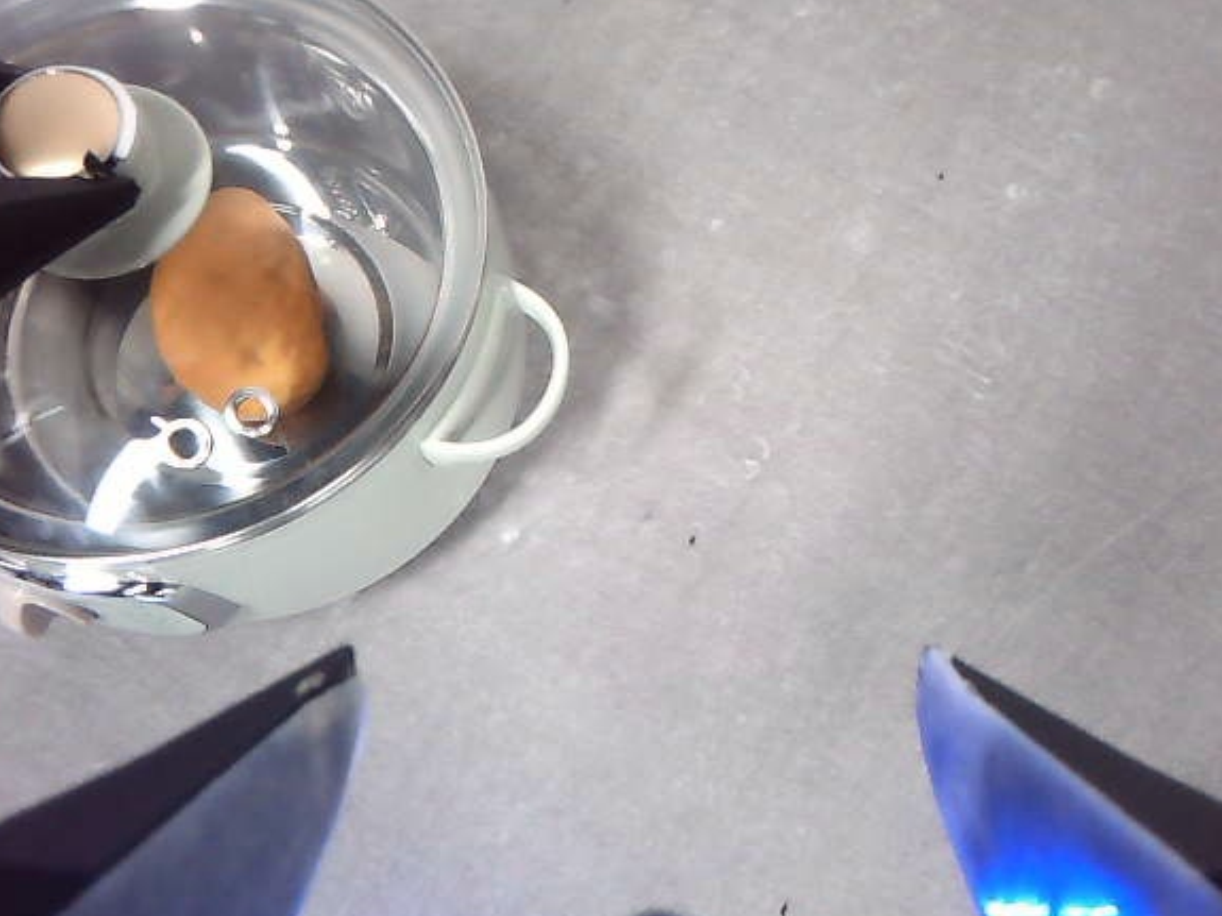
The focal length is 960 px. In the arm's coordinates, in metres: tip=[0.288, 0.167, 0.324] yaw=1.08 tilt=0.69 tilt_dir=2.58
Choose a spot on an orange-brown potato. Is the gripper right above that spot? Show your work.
Orange-brown potato: pixel (236, 307)
Going straight down, the gripper lands at: (591, 760)
Error right in the picture ≈ -0.140 m
Error up in the picture ≈ 0.159 m
Picture right, in the arm's axes = (cos(yaw), sin(yaw)) = (cos(1.08), sin(1.08)) = (0.471, 0.882)
Picture up, in the arm's axes = (-sin(yaw), cos(yaw)) = (-0.882, 0.471)
Move = error right · picture right + error up · picture up = -0.140 · (0.471, 0.882) + 0.159 · (-0.882, 0.471) = (-0.206, -0.049) m
Goal = tip + move = (0.288, 0.167) + (-0.206, -0.049) = (0.082, 0.118) m
Length of the move = √((-0.206)² + (-0.049)²) = 0.212 m
Lined up (within 0.02 m)? 0.212 ≥ 0.02, so no
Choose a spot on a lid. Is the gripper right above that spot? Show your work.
Lid: pixel (81, 447)
Going straight down, the gripper lands at: (591, 760)
Error right in the picture ≈ -0.220 m
Error up in the picture ≈ 0.123 m
Picture right, in the arm's axes = (cos(yaw), sin(yaw)) = (cos(1.08), sin(1.08)) = (0.471, 0.882)
Picture up, in the arm's axes = (-sin(yaw), cos(yaw)) = (-0.882, 0.471)
Move = error right · picture right + error up · picture up = -0.220 · (0.471, 0.882) + 0.123 · (-0.882, 0.471) = (-0.212, -0.136) m
Goal = tip + move = (0.288, 0.167) + (-0.212, -0.136) = (0.076, 0.031) m
Length of the move = √((-0.212)² + (-0.136)²) = 0.252 m
Lined up (within 0.02 m)? 0.252 ≥ 0.02, so no
